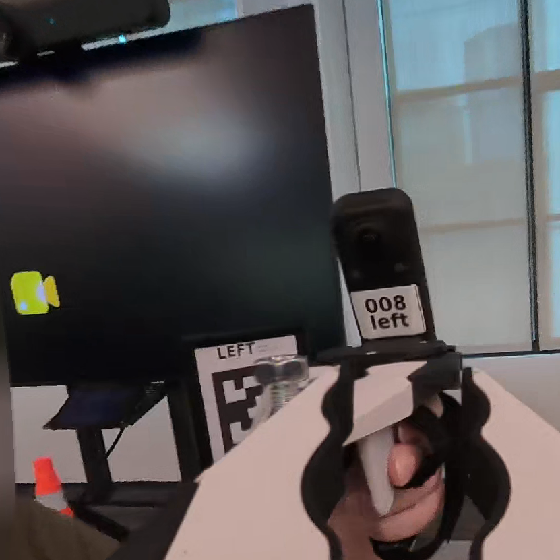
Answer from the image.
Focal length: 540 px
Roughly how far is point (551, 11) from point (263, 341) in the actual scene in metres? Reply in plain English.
Going straight from point (551, 11) to point (263, 341) covers 2.65 m.
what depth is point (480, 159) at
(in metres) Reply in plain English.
Judging by eye, point (480, 159) is 2.93 m from the camera.
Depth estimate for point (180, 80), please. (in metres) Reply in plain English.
Point (180, 80) sits 1.78 m from the camera.
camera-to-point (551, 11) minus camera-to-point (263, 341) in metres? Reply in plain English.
The depth offset of point (551, 11) relative to point (263, 341) is 1.78 m.
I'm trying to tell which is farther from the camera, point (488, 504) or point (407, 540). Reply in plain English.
For point (488, 504) versus point (407, 540), the deeper object is point (407, 540).
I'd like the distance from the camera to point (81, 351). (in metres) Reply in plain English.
Point (81, 351) is at a depth of 1.95 m.
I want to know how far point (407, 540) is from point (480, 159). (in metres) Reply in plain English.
Point (407, 540) and point (480, 159) sit about 2.95 m from each other.
